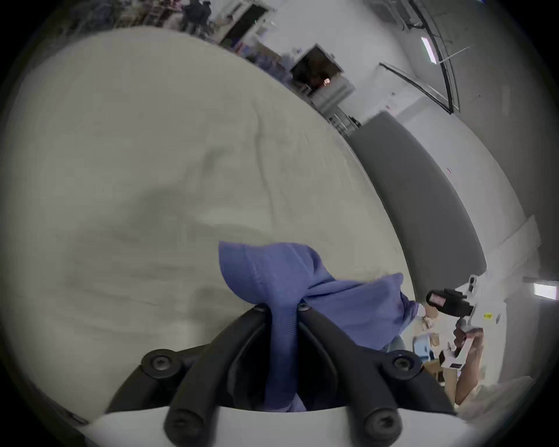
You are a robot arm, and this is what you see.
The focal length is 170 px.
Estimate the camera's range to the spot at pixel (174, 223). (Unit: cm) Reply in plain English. Depth: 14.2 cm.
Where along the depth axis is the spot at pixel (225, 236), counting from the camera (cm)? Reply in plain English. Its depth is about 17.7 cm.
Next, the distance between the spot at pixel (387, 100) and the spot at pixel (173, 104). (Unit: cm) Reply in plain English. Looks like 934.2 cm.
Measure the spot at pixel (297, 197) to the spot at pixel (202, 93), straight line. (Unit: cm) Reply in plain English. About 31.5 cm, straight-line.
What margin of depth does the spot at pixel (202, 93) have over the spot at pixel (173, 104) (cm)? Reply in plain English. The spot at pixel (202, 93) is farther by 6.6 cm.
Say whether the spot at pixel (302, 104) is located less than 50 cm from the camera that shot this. No.
